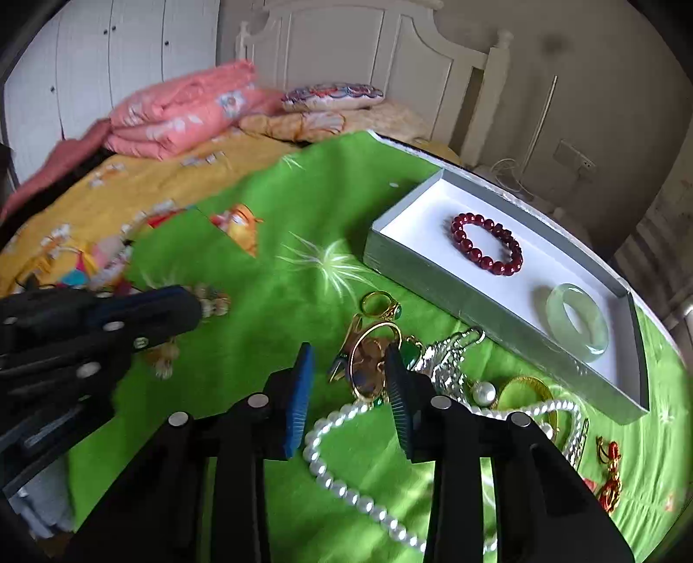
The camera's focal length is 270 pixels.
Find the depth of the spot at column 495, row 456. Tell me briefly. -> Roughly 60 millimeters from the viewpoint.
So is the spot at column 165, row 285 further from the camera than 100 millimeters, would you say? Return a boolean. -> True
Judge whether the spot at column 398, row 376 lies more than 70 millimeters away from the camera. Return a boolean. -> True
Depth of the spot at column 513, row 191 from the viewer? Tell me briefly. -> It's 703 millimeters away.
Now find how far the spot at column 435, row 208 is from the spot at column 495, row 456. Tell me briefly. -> 238 millimeters
